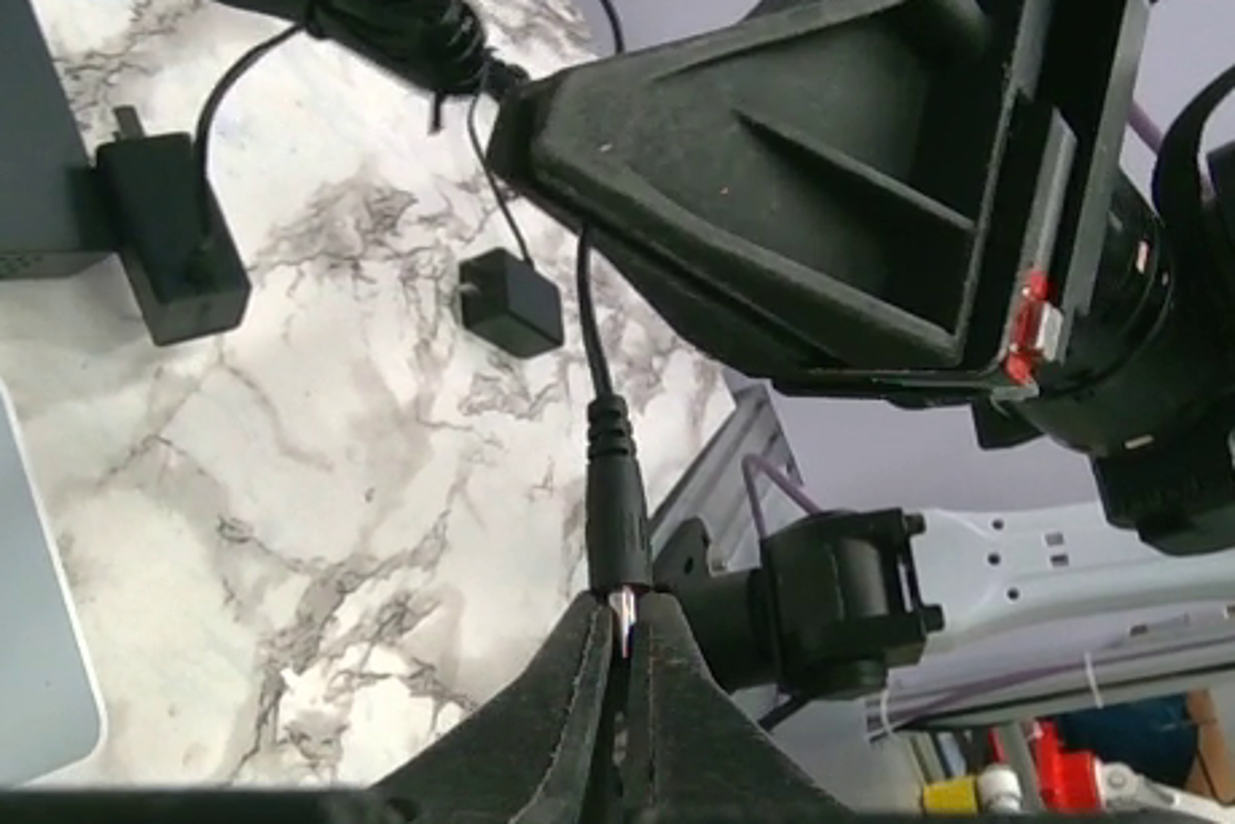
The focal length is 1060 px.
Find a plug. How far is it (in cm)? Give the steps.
Pixel: (178, 253)
Edge pixels: (125, 109), (209, 333)
Size in pixels = sqrt((209 - 125)^2 + (333 - 109)^2) = 239 px
Real size: about 7.0 cm
Depth = focal length * real size / size in pixels = 1060 * 7.0 / 239 = 31.0 cm
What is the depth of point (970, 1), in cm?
17.9
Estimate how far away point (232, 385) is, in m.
0.35
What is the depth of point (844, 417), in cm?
82.4
